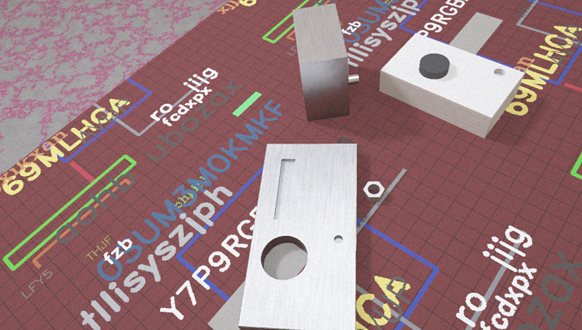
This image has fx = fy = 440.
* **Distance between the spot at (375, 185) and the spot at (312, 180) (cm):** 6
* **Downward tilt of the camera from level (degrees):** 53
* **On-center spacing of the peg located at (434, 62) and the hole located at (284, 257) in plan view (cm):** 24
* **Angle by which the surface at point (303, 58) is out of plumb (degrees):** 90
